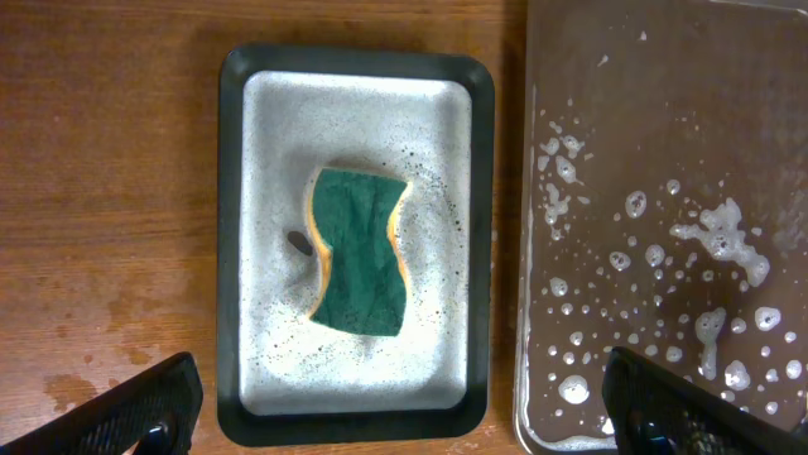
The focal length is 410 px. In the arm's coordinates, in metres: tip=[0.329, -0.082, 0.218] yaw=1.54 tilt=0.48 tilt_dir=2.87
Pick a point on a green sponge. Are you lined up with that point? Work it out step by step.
Green sponge: at (355, 197)
Where the gripper would land: (370, 279)
Error right in the image ≈ -0.011 m
Error up in the image ≈ 0.057 m
Image right, in the arm's axes = (cos(yaw), sin(yaw)) = (cos(1.54), sin(1.54)) = (0.031, 1.000)
Image up, in the arm's axes = (-sin(yaw), cos(yaw)) = (-1.000, 0.031)
Move = error right × image right + error up × image up = -0.011 × (0.031, 1.000) + 0.057 × (-1.000, 0.031) = (-0.057, -0.009) m
Goal = tip + move = (0.329, -0.082) + (-0.057, -0.009) = (0.272, -0.091) m
Distance to move = √((-0.057)² + (-0.009)²) = 0.058 m
Lined up (within 0.02 m)? 0.058 ≥ 0.02, so no
